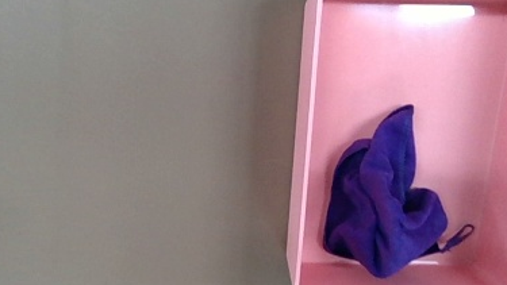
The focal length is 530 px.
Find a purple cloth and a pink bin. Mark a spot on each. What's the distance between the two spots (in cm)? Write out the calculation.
Purple cloth: at (377, 210), depth: about 53.0 cm
Pink bin: at (303, 149), depth: about 50.5 cm
Difference across the image: about 10.2 cm
Depth difference = 53.0 - 50.5 = 2.5 cm
Straight-line distance = sqrt(difference across the image^2 + depth difference^2) = sqrt(10.2^2 + 2.5^2) = 10.5 cm
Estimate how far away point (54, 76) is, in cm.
56.2
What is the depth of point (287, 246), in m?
0.600
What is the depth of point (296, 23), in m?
0.545
